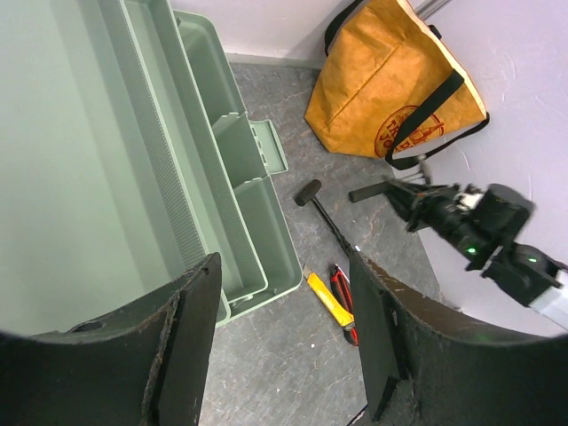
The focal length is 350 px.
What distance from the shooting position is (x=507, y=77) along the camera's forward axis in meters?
0.74

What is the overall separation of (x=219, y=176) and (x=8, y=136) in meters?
0.18

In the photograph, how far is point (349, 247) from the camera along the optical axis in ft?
2.39

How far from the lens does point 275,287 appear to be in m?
0.49

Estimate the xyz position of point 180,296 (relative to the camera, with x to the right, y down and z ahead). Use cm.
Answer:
(-3.0, 2.3, 9.5)

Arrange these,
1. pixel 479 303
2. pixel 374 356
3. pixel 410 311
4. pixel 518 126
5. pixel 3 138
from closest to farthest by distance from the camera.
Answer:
pixel 410 311 < pixel 374 356 < pixel 3 138 < pixel 518 126 < pixel 479 303

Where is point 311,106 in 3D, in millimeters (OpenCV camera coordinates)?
(48, -238, 774)

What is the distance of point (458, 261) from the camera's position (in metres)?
0.90

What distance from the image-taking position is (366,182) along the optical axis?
84.5 cm

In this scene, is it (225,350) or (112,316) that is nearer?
(112,316)

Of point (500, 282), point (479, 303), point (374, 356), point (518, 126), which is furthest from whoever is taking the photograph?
point (479, 303)

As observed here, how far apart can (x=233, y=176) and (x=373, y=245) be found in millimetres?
394

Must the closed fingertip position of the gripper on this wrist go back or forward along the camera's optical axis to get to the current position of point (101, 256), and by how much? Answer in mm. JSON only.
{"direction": "forward", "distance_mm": 93}

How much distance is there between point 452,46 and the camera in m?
0.80

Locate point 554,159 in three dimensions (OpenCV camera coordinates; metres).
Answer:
(0.554, -0.114, 0.719)

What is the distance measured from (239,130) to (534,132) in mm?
637

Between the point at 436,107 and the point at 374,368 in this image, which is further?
the point at 436,107

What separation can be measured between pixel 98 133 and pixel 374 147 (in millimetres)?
683

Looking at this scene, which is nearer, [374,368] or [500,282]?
[374,368]

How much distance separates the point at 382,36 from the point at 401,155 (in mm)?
301

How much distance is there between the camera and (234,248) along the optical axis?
1.212ft

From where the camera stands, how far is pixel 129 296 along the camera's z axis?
0.799ft

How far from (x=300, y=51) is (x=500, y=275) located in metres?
0.62

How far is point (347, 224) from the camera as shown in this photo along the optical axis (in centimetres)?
75.4

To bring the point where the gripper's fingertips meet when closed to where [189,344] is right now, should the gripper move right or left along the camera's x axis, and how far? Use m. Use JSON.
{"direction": "left", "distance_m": 0.027}

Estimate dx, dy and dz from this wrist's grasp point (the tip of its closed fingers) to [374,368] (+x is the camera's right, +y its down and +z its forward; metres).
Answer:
(0.028, 0.027, -0.044)

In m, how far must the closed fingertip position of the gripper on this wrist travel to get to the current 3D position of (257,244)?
0.38
